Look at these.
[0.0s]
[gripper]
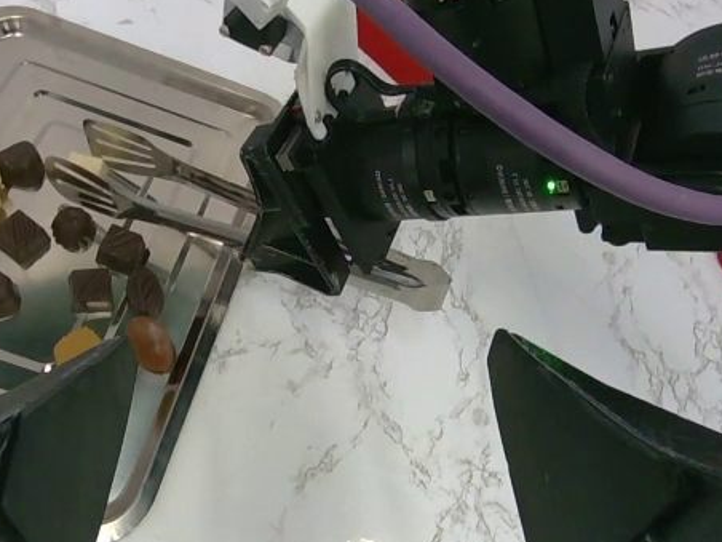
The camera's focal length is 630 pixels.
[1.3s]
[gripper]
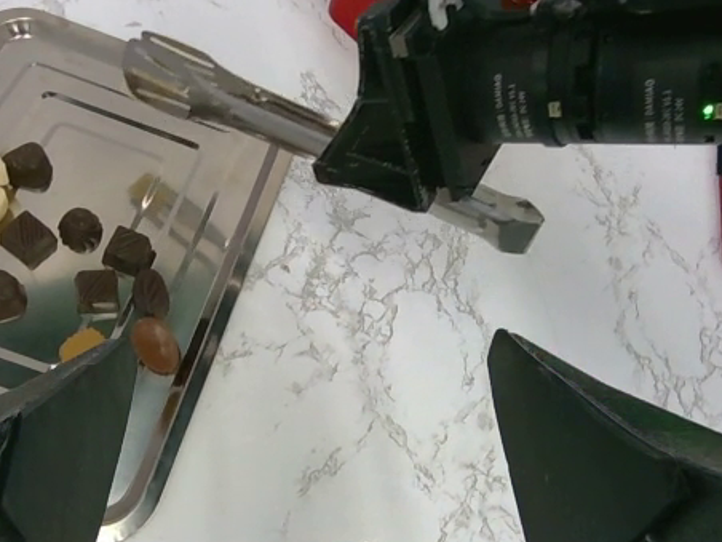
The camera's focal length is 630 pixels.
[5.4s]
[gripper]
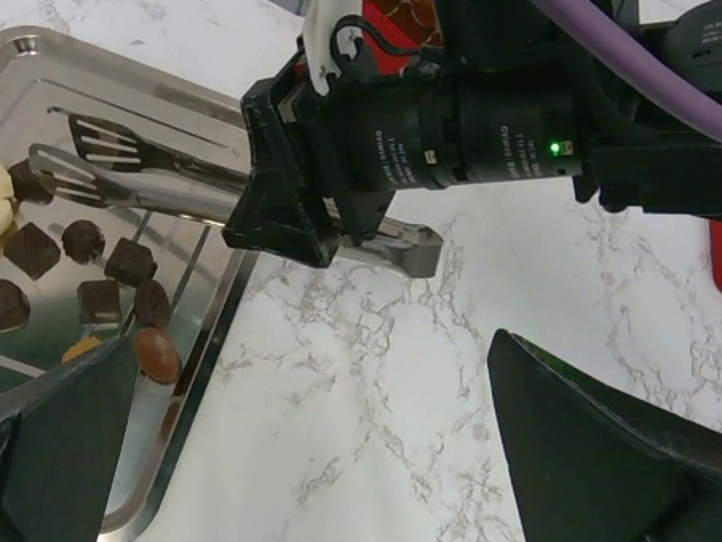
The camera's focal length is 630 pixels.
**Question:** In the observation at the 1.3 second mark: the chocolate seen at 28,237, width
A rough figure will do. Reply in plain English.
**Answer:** The width across the chocolate seen at 28,237 works out to 32 mm.

